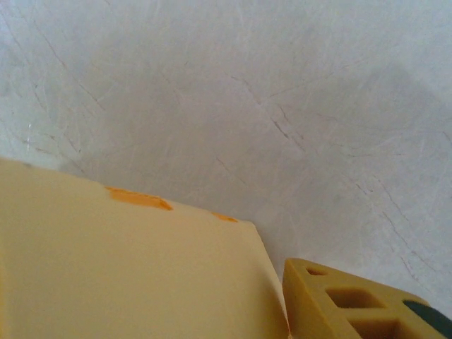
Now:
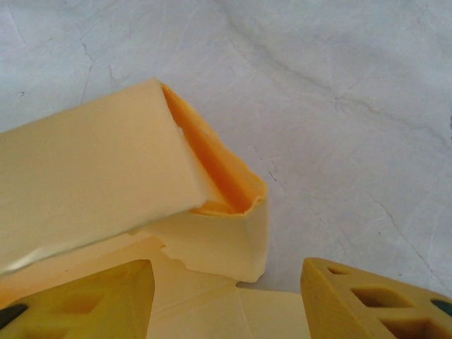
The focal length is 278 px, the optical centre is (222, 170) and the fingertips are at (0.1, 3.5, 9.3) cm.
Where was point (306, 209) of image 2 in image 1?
[337, 175]
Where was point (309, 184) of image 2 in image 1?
[340, 134]
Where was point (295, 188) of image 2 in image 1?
[317, 144]
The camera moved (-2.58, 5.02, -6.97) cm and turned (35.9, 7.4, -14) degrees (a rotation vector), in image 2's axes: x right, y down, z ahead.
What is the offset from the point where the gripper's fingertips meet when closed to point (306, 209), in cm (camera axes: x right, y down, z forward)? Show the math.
Same point in image 1: (337, 175)
Lens distortion: small
With the camera's turn undone = (337, 175) rotated by (-35.9, -7.4, 14) degrees = (291, 405)
Parallax in y = 405 - 209 = 196 px
Pixels from centre = 405 - 170 = 235 px
Depth = (focal length * move down - pixels from centre * move ahead) / parallax = (278 * 5.02 - 235 * (-6.97)) / 196 = (1395.56 - (-1637.95)) / 196 = 3033.51 / 196 = 15.5 cm
Right of the camera = (x - centre x) * depth / focal length = (306 - 222) * 15.5 / 278 = 4.7 cm
Down from the camera = (y - centre y) * depth / focal length = (209 - 170) * 15.5 / 278 = 2.2 cm
From the fingertips = (right, down, depth) - fingertips = (4.7, 2.2, 15.5) - (0.1, 3.5, 9.3) = (4.6, -1.3, 6.2) cm
Between the fingers? no
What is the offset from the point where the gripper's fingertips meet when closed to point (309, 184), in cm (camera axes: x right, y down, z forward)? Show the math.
Same point in image 1: (340, 134)
Lens distortion: small
With the camera's turn undone = (340, 134) rotated by (-35.9, -7.4, 14) degrees = (296, 348)
Parallax in y = 348 - 184 = 164 px
Pixels from centre = 348 - 170 = 178 px
Depth = (focal length * move down - pixels from centre * move ahead) / parallax = (278 * 5.02 - 178 * (-6.97)) / 164 = (1395.56 - (-1240.66)) / 164 = 2636.22 / 164 = 16.1 cm
Right of the camera = (x - centre x) * depth / focal length = (309 - 222) * 16.1 / 278 = 5.0 cm
Down from the camera = (y - centre y) * depth / focal length = (184 - 170) * 16.1 / 278 = 0.8 cm
From the fingertips = (right, down, depth) - fingertips = (5.0, 0.8, 16.1) - (0.1, 3.5, 9.3) = (4.9, -2.7, 6.8) cm
Between the fingers? no
